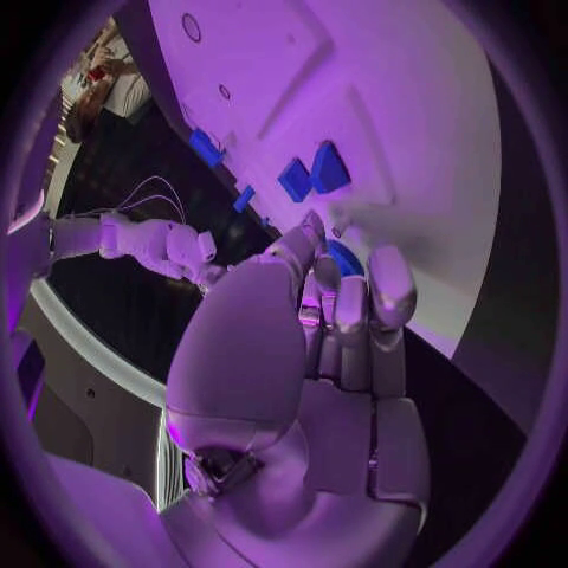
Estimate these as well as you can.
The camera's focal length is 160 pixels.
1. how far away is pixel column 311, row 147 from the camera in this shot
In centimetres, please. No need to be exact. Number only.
8
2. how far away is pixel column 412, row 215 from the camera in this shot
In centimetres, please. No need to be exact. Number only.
7
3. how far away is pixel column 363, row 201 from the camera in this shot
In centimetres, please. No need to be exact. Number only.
8
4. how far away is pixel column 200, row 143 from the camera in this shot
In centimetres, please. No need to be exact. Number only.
20
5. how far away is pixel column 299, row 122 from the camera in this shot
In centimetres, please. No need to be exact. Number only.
7
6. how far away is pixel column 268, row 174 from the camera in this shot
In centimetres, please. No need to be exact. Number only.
17
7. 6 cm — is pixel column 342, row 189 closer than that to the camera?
no
